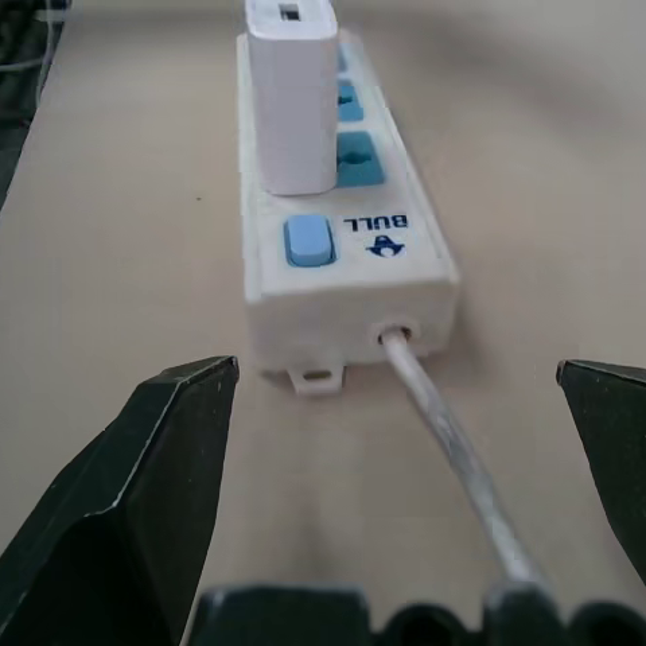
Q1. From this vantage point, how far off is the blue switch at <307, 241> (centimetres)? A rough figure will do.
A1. About 14 cm from the camera.

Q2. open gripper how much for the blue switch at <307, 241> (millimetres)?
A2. It's about 13 mm across.

